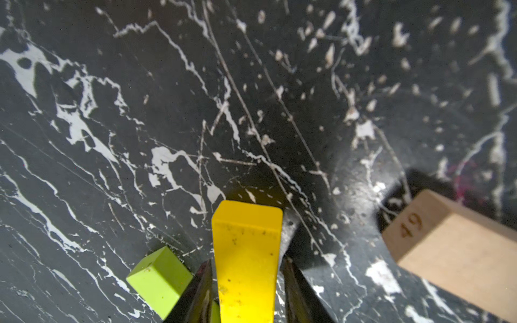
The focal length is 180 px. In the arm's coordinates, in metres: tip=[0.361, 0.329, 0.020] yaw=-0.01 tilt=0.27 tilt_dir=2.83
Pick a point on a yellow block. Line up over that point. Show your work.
Yellow block: pixel (246, 225)
Going straight down, the gripper lands at: (252, 266)
Gap right in the picture ≈ 0.001 m
Gap up in the picture ≈ 0.033 m
Picture right, in the arm's axes = (cos(yaw), sin(yaw)) = (cos(-0.01), sin(-0.01)) = (1.000, -0.010)
Picture up, in the arm's axes = (-sin(yaw), cos(yaw)) = (0.010, 1.000)
Move = gap right × picture right + gap up × picture up = 0.001 × (1.000, -0.010) + 0.033 × (0.010, 1.000) = (0.001, 0.033) m
New position = tip + move = (0.361, 0.329) + (0.001, 0.033) = (0.362, 0.362) m
Length of the move = √(0.001² + 0.033²) = 0.033 m
Already lined up (within 0.02 m)? 0.033 ≥ 0.02, so no
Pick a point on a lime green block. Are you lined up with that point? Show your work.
Lime green block: pixel (160, 277)
Going straight down, the gripper lands at: (252, 266)
Gap right in the picture ≈ -0.051 m
Gap up in the picture ≈ -0.012 m
Picture right, in the arm's axes = (cos(yaw), sin(yaw)) = (cos(-0.01), sin(-0.01)) = (1.000, -0.010)
Picture up, in the arm's axes = (-sin(yaw), cos(yaw)) = (0.010, 1.000)
Move = gap right × picture right + gap up × picture up = -0.051 × (1.000, -0.010) + (-0.012) × (0.010, 1.000) = (-0.051, -0.011) m
New position = tip + move = (0.361, 0.329) + (-0.051, -0.011) = (0.310, 0.318) m
Length of the move = √((-0.051)² + (-0.011)²) = 0.052 m
Lined up (within 0.02 m)? 0.052 ≥ 0.02, so no
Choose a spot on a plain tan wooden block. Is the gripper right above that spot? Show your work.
Plain tan wooden block: pixel (444, 242)
Going straight down, the gripper lands at: (252, 266)
Gap right in the picture ≈ 0.066 m
Gap up in the picture ≈ 0.039 m
Picture right, in the arm's axes = (cos(yaw), sin(yaw)) = (cos(-0.01), sin(-0.01)) = (1.000, -0.010)
Picture up, in the arm's axes = (-sin(yaw), cos(yaw)) = (0.010, 1.000)
Move = gap right × picture right + gap up × picture up = 0.066 × (1.000, -0.010) + 0.039 × (0.010, 1.000) = (0.066, 0.038) m
New position = tip + move = (0.361, 0.329) + (0.066, 0.038) = (0.427, 0.367) m
Length of the move = √(0.066² + 0.038²) = 0.076 m
Lined up (within 0.02 m)? 0.076 ≥ 0.02, so no
